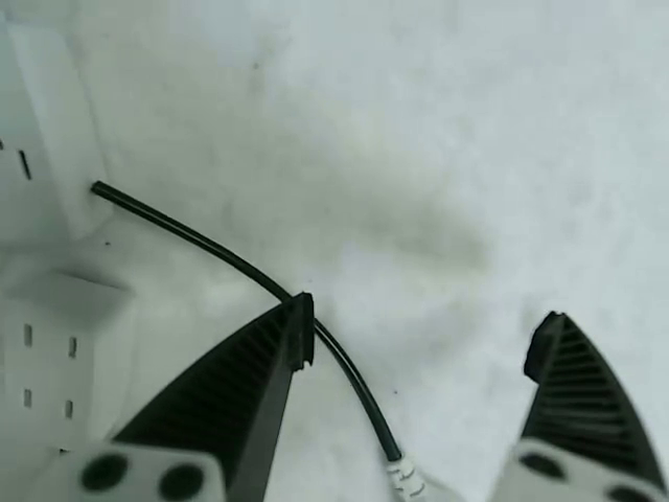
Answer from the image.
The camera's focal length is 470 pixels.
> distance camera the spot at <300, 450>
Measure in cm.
19.3 cm
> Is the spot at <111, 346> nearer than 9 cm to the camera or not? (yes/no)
no
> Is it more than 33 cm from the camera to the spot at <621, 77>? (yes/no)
no
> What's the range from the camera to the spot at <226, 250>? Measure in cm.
15.8 cm
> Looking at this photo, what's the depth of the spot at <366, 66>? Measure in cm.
13.8 cm
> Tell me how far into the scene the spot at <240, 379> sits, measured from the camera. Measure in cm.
9.9 cm
